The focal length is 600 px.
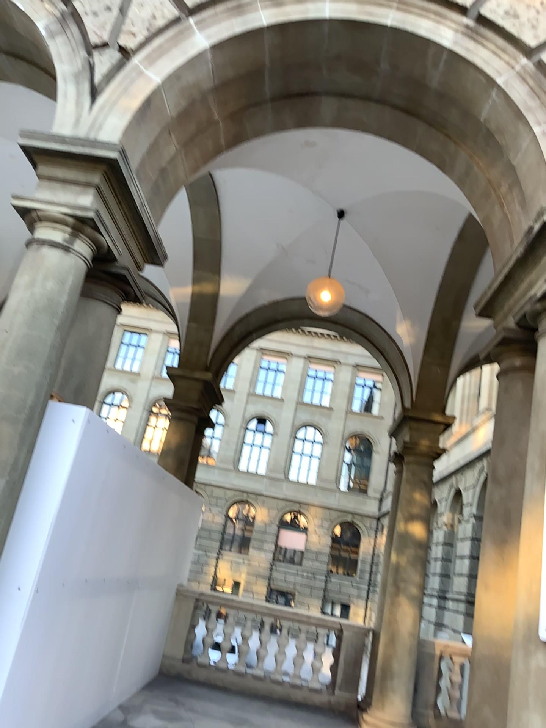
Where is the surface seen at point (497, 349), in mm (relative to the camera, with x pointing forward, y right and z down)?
(4016, 1499, -43)

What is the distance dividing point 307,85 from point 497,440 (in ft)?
9.32

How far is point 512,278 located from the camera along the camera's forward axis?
12.7 ft

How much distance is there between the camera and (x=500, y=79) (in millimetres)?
3625

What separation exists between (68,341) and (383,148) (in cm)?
285

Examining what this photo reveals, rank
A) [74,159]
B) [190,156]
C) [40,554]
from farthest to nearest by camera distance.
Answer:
[190,156], [74,159], [40,554]

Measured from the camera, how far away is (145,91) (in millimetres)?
3799

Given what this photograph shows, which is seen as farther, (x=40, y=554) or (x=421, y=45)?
(x=421, y=45)

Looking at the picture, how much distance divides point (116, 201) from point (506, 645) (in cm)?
331

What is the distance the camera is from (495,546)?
3688 millimetres

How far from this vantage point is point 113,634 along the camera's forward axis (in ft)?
15.9

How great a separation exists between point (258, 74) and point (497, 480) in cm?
315

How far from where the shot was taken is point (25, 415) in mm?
3264

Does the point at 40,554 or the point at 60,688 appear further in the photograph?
the point at 60,688

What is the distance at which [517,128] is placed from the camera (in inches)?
146

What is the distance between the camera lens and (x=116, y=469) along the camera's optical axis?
4273 millimetres

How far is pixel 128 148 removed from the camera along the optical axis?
3.92 metres

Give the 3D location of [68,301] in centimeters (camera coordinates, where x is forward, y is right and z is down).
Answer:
(351, -118, -32)

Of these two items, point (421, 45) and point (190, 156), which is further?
point (190, 156)

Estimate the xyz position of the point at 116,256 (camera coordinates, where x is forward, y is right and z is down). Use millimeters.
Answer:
(3854, -991, -640)

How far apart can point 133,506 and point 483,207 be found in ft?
11.5

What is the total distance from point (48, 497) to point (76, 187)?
180 centimetres

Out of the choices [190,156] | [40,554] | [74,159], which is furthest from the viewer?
[190,156]
